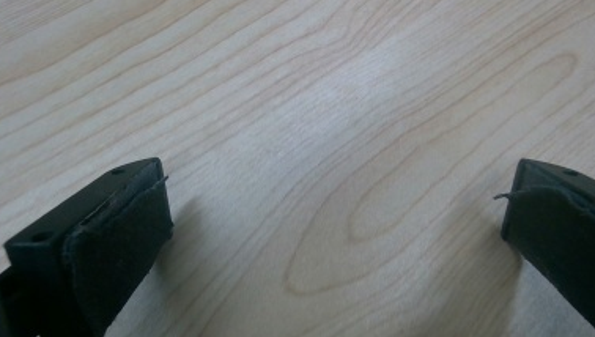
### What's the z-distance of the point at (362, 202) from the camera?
Roughly 9.8 cm from the viewpoint.

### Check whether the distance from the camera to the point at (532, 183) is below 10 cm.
yes

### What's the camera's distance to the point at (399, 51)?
12.1 cm, roughly.

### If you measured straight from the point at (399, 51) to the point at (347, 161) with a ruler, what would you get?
The distance is about 4.8 cm.

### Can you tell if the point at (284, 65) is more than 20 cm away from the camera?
no

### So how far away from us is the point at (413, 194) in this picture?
Somewhere near 9.8 cm.

